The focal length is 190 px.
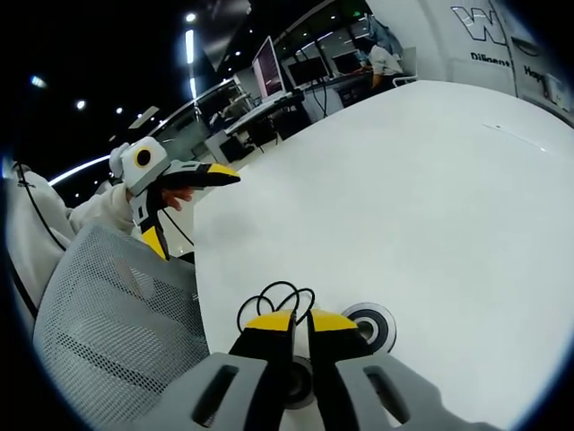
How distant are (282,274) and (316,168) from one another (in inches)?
7.80

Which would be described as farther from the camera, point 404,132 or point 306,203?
point 404,132

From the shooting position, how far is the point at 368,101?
54.3 centimetres

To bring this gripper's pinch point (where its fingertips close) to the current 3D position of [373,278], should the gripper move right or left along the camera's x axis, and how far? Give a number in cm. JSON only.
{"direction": "right", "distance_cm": 6.0}

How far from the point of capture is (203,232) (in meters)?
0.331

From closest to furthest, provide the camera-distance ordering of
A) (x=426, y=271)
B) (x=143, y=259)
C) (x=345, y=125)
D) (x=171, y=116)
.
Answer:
(x=426, y=271) < (x=143, y=259) < (x=345, y=125) < (x=171, y=116)

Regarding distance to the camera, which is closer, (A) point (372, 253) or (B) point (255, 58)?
(A) point (372, 253)

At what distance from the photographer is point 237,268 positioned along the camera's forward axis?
0.722 feet

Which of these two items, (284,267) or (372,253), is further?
(284,267)

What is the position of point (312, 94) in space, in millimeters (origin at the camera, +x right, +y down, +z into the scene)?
(194, -1395, 1776)

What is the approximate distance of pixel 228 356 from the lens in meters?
0.053

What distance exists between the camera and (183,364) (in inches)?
5.39

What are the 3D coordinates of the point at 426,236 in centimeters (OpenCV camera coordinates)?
(11.8, 1.4, 14.1)

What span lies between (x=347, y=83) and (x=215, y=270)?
2083 millimetres

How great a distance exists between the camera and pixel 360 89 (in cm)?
160.4

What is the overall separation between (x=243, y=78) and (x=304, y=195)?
5312 mm

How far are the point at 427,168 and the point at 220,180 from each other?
10.90 inches

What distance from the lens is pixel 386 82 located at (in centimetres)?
139.8

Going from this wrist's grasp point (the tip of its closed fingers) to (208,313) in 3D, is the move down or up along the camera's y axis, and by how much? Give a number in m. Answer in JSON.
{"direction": "down", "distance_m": 0.046}

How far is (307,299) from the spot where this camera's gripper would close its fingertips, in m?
0.029

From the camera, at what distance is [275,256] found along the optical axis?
207 mm

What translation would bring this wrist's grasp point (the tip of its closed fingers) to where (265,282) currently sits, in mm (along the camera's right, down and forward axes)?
(-35, 2, 61)

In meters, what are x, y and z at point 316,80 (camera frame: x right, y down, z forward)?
(0.296, -1.965, 2.133)

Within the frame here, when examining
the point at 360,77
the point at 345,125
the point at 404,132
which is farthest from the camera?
the point at 360,77

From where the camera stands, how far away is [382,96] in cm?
54.0

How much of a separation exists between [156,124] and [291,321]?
580.0cm
